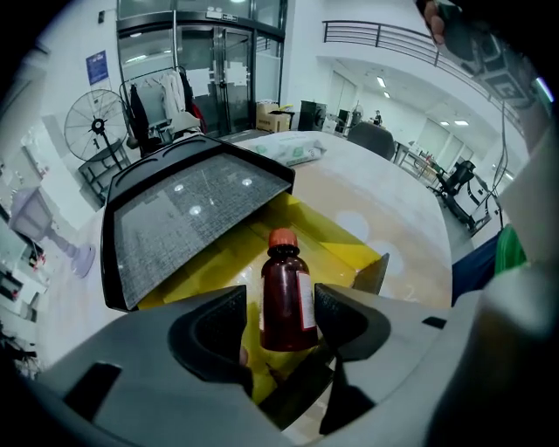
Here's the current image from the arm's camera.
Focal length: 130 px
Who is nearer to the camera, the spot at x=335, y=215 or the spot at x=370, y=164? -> the spot at x=335, y=215
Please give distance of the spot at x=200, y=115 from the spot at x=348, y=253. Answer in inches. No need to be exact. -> 121 inches
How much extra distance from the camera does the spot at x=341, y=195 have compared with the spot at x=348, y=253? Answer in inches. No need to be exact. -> 4 inches
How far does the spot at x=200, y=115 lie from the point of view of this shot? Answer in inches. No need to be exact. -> 73 inches
